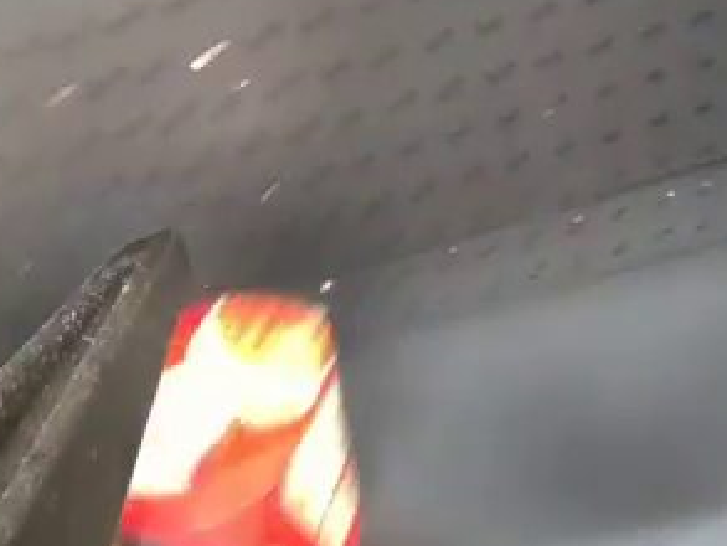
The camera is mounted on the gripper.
For my depth test, please say which of the blurred red cup at (241,497) and the surface at (125,189) is the farther object. -> surface at (125,189)
What's the depth to the surface at (172,105)? Give it in cm. Round it. Number only. -> 38
Give an estimate of the distance between the surface at (78,31) and the blurred red cup at (241,497). Give it in cm. Round it. Number only. -> 21
Give me the range from the camera to the surface at (78,31). Give it in cm. Round it. Number only. -> 36
what is distance of the surface at (353,237) to the camera
Give it in cm. Round it. Number only. -> 44
